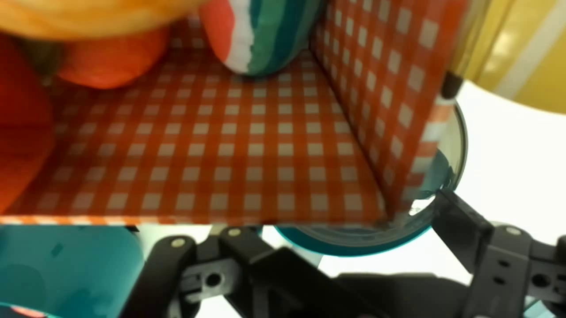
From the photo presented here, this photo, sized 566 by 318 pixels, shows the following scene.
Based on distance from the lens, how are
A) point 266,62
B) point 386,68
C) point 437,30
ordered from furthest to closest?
point 266,62
point 386,68
point 437,30

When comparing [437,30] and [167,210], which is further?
[167,210]

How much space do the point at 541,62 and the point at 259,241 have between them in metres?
0.090

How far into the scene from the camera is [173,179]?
105mm

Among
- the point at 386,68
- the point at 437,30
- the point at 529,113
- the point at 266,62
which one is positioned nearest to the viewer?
the point at 437,30

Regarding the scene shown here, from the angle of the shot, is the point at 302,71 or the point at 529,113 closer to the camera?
the point at 302,71

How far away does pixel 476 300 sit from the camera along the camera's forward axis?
7.6 cm

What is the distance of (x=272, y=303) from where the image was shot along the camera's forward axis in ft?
0.332

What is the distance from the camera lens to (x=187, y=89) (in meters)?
0.139

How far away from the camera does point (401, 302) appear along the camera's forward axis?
8.6 cm

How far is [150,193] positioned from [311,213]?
5.0cm

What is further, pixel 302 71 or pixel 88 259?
pixel 88 259

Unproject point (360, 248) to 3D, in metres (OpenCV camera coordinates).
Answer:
(0.056, 0.066, 0.241)

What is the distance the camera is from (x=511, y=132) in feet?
0.676

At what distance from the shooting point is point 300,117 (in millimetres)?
126

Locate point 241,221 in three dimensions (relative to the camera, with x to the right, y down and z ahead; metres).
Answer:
(-0.012, 0.018, 0.095)

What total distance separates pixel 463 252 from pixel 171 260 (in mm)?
114

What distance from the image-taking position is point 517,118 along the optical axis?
0.199 meters

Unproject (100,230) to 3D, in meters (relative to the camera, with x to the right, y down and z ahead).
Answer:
(-0.130, 0.050, 0.230)

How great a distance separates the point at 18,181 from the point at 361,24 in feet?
0.368

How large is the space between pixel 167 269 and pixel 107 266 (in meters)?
0.158

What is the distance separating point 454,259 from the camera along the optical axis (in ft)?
0.950

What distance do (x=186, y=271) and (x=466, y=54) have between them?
0.304 ft
